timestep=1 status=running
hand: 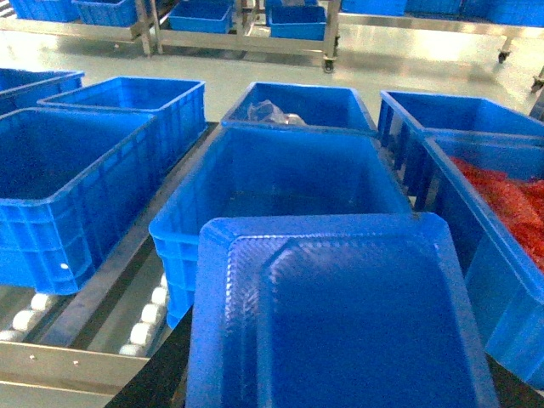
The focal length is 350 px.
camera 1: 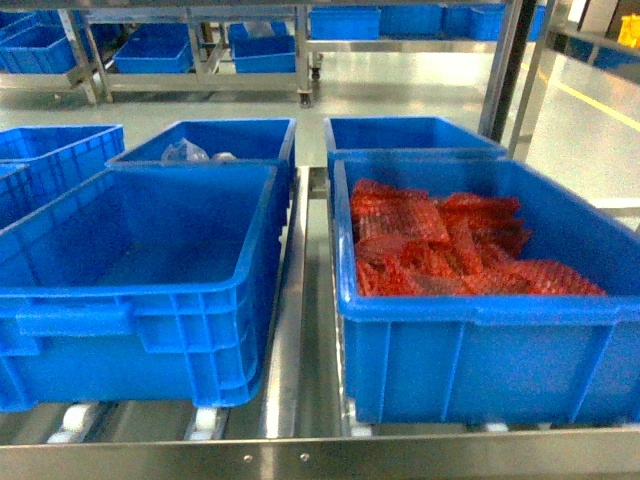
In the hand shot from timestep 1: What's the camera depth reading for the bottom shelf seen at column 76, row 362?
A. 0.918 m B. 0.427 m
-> B
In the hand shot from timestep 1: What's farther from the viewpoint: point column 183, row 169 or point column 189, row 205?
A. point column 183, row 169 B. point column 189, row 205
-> A
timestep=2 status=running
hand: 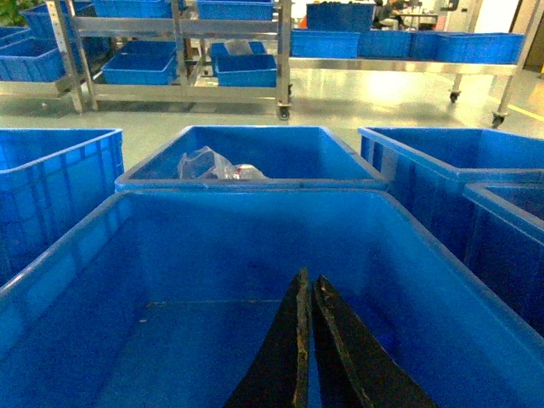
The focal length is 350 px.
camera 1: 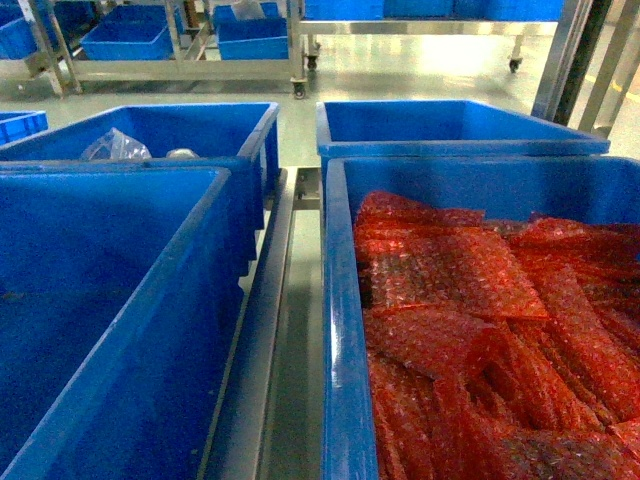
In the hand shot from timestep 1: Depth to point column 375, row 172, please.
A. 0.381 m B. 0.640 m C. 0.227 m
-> B
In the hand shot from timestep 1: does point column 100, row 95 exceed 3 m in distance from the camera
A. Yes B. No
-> B
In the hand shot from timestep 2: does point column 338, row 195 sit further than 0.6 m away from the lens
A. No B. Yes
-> A
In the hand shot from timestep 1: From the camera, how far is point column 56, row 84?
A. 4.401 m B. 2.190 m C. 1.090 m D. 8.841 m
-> C
